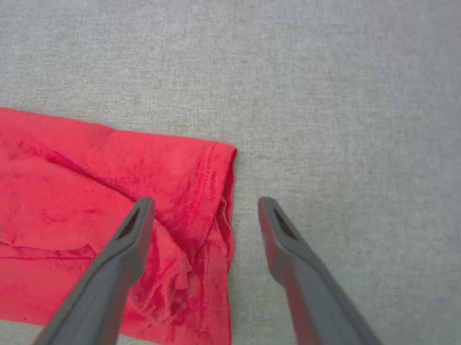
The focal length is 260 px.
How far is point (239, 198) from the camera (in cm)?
17.0
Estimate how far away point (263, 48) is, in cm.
18.6
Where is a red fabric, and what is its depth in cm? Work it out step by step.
Location: (25, 178)
Opposite edges: (30, 322), (63, 118)
Size in pixels = sqrt((63 - 30)**2 + (322 - 118)**2) = 207 px
Physical size ~ 14.5 cm
Depth = focal length * physical size / size in pixels = 260 * 14.5 / 207 = 18.2 cm
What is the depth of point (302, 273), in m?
0.076
